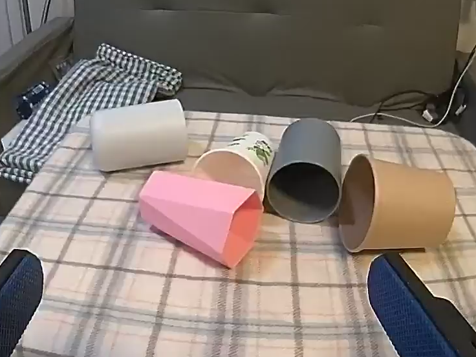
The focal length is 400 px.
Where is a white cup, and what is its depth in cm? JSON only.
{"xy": [242, 163], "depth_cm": 35.1}
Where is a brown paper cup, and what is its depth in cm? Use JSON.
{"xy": [392, 205], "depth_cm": 29.1}
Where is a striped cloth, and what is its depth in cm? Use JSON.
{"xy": [112, 79], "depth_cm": 104.0}
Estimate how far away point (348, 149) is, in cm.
49.0
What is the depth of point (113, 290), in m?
0.297
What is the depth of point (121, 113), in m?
0.419
